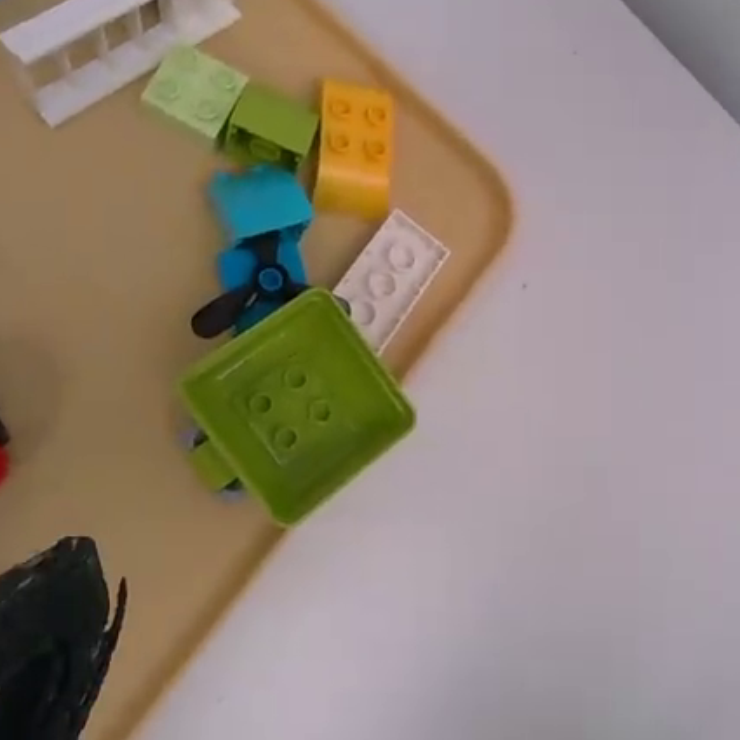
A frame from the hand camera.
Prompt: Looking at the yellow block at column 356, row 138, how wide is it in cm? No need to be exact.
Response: 3 cm.

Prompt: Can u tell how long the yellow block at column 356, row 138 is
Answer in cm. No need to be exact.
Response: 6 cm.

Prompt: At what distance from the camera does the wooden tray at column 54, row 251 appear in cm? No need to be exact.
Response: 26 cm.

